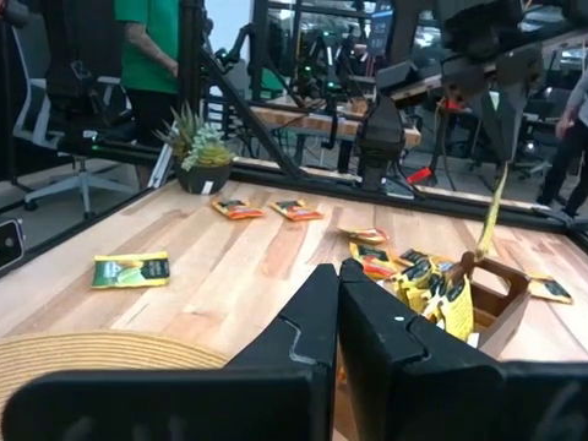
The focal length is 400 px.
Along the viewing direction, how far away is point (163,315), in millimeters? 377
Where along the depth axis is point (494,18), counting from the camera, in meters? 0.29
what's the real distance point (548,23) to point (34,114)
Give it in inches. 103
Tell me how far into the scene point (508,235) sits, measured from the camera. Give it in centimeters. 67
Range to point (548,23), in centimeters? 28
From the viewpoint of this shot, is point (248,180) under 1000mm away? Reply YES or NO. YES
